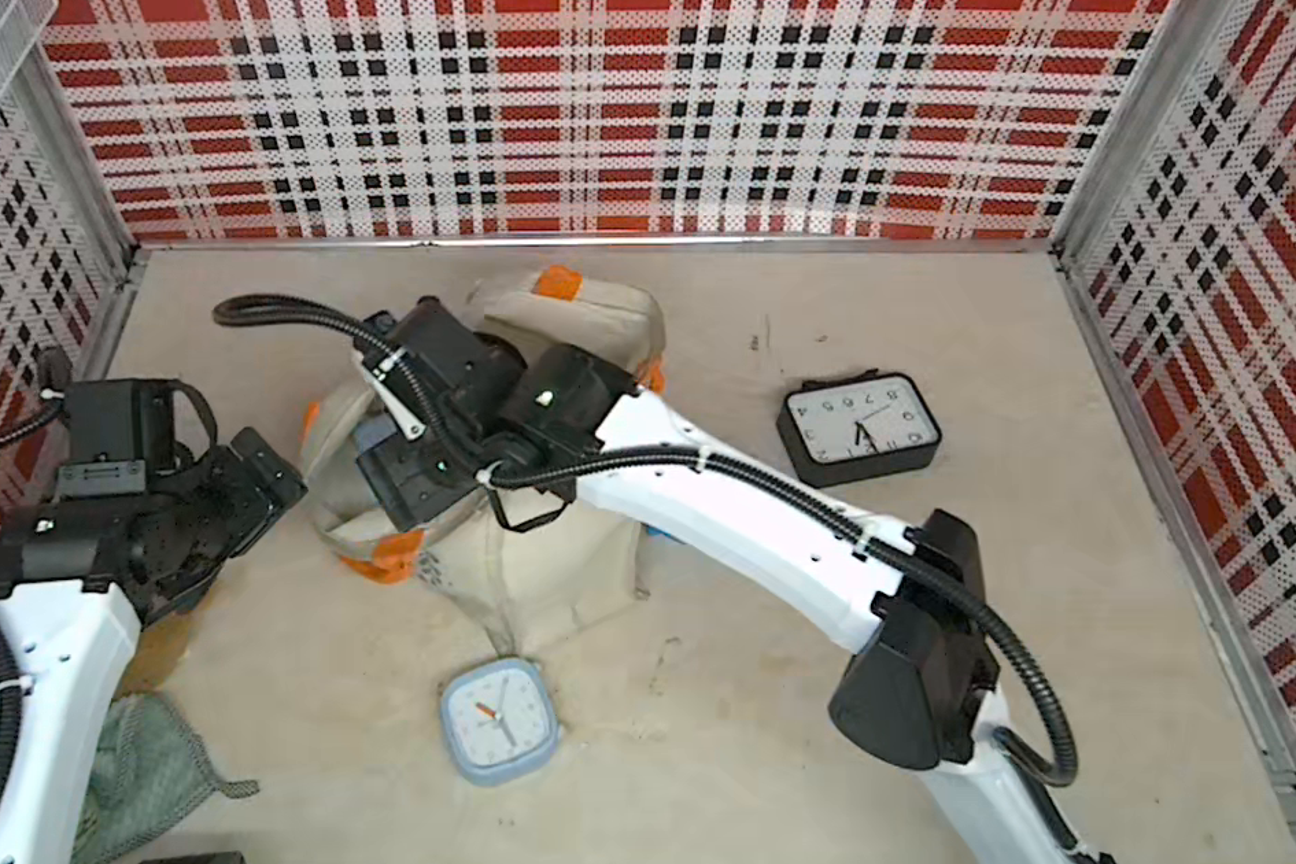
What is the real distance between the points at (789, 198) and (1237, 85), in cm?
46.8
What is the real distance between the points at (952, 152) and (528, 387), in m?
0.817
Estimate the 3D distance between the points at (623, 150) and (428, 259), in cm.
27.8
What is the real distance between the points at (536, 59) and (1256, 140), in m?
0.705
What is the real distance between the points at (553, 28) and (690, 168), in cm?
26.1
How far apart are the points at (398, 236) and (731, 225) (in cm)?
42.4
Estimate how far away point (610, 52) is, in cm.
108.5
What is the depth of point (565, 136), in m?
1.174
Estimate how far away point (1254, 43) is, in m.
0.952
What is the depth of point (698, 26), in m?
1.056
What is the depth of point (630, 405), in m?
0.576
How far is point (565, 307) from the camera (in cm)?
92.2
